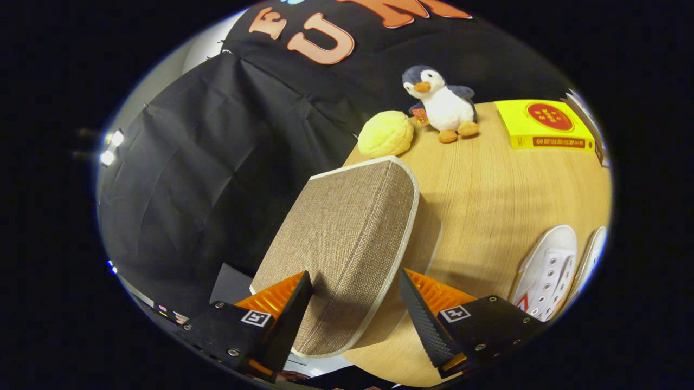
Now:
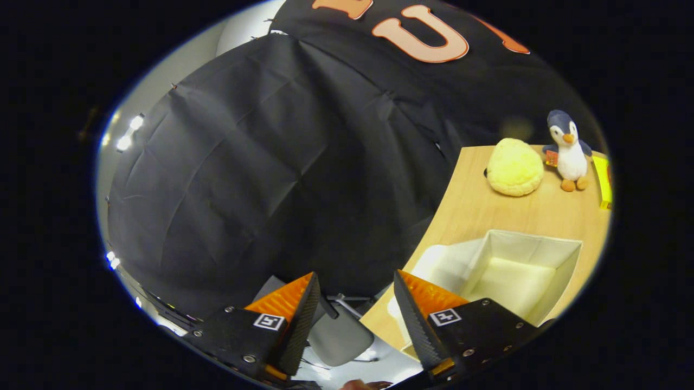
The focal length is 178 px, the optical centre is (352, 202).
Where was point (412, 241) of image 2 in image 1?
hidden
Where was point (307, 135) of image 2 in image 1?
[239, 139]
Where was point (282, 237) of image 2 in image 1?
[224, 225]
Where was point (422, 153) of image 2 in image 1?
[340, 144]
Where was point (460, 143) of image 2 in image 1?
hidden
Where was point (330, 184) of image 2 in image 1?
[259, 178]
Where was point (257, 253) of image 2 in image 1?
[207, 241]
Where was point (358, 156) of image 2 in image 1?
[281, 153]
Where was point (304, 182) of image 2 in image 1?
[238, 177]
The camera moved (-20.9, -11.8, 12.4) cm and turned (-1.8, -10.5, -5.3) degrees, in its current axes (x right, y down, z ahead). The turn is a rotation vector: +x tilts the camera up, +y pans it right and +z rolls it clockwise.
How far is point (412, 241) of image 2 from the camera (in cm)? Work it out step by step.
In image 1: hidden, so can't triangulate
Estimated depth ≈ 102.1 cm
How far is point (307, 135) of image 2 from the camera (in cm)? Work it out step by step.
In image 1: (239, 139)
Lens distortion: too large to triangulate
Estimated depth ≈ 67.5 cm
